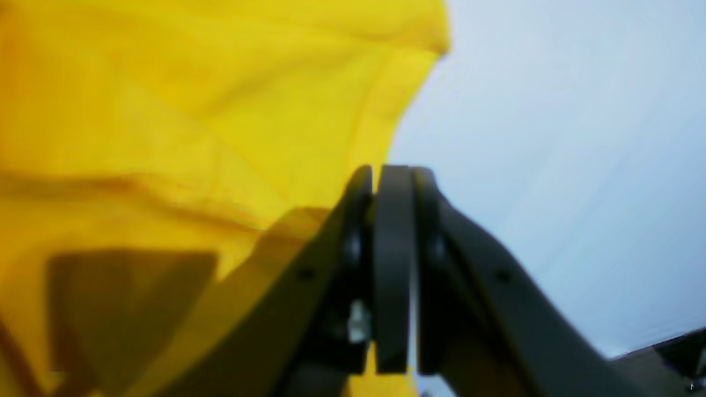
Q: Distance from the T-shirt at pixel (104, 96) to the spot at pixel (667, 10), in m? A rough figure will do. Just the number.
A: 0.24
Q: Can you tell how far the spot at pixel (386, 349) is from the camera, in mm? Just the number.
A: 94
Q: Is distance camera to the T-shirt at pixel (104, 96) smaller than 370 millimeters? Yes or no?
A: yes
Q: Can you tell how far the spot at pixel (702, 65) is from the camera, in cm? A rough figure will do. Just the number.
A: 24
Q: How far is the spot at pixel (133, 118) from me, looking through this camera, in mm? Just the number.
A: 155
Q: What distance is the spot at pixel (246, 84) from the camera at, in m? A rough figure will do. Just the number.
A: 0.16
